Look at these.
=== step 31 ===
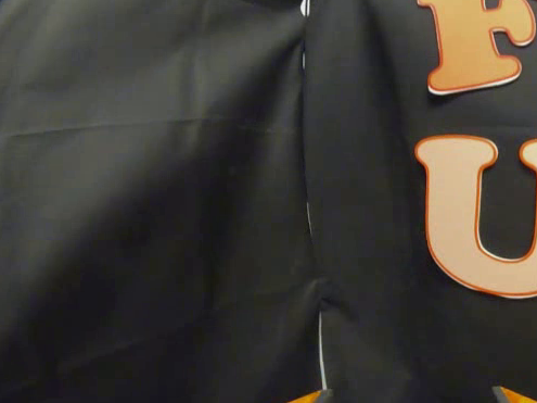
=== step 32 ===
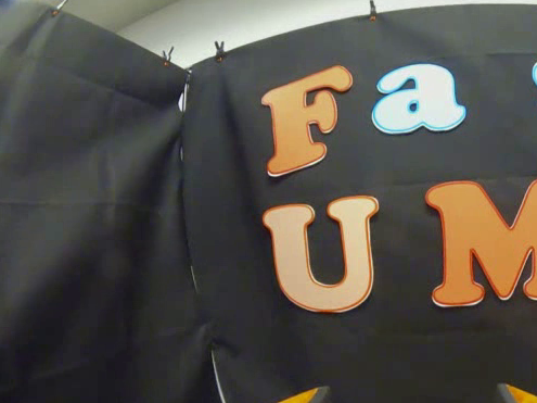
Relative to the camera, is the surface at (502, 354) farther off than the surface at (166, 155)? Nope
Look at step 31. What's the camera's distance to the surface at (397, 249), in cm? 69
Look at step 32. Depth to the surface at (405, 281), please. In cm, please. 73
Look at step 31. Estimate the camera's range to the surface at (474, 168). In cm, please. 53
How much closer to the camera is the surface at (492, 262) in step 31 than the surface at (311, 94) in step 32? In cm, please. 52
